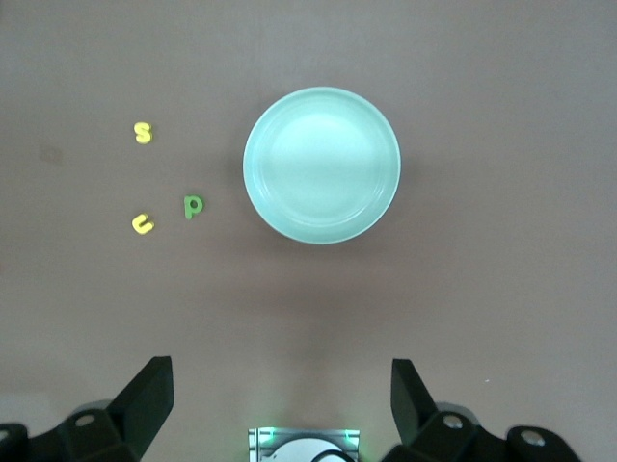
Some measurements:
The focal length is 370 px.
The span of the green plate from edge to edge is 19.8 cm.
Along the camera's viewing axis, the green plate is 49.2 cm out.
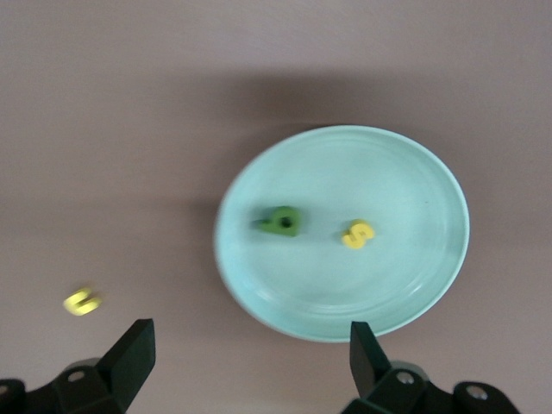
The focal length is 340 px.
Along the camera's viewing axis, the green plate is 29.2 cm out.
